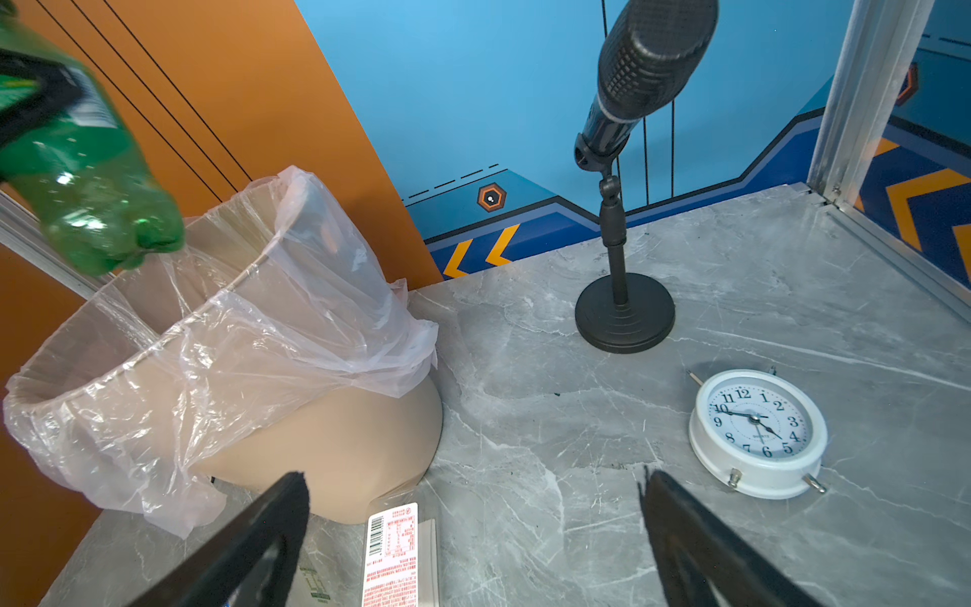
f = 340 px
Prompt: If I crop the image to keep only what lies right of the gripper, will the white clock seen at (756, 430) still be in the crop?
Response: yes

Prompt: Relative to the white clock seen at (756, 430), is steering to the left a move away from or toward it?
Response: away from

